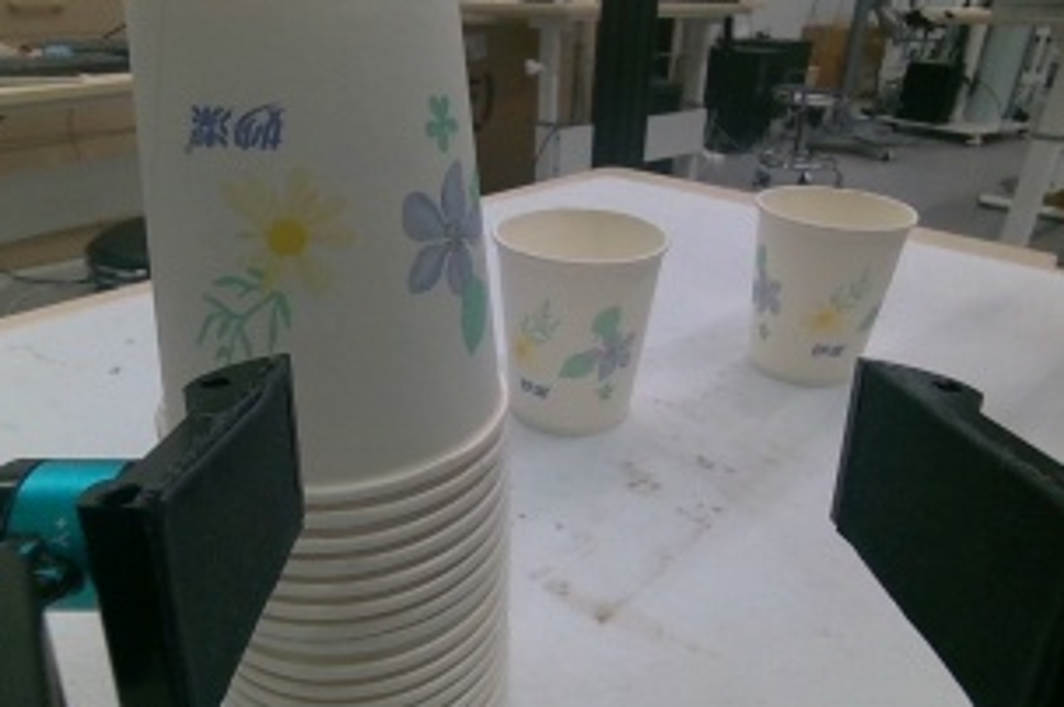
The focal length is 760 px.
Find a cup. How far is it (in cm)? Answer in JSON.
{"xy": [558, 309], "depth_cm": 29.3}
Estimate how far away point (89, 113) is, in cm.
186.3
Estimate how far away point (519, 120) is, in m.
2.761
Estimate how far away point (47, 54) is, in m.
1.497
